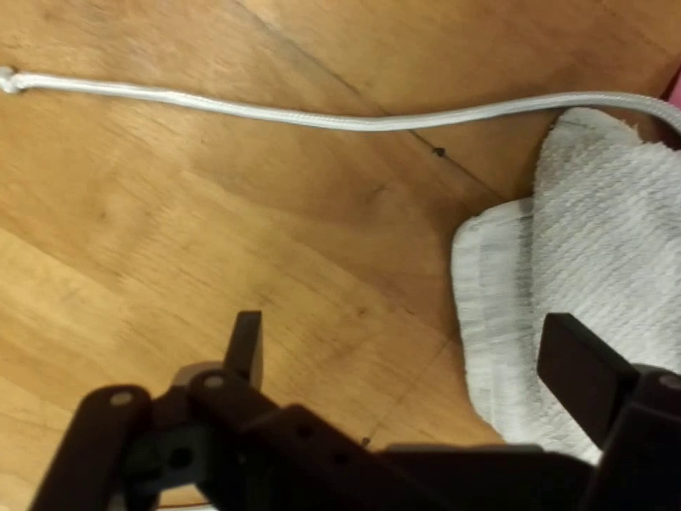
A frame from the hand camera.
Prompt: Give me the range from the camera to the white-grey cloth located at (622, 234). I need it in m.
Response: 0.241 m

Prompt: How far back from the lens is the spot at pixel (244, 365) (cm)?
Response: 12.4 cm

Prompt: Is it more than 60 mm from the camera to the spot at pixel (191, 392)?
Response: Yes

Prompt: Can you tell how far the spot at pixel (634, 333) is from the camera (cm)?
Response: 26.0 cm

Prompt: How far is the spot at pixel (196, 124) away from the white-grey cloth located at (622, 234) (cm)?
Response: 20.2 cm

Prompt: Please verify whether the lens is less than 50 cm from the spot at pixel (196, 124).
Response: Yes

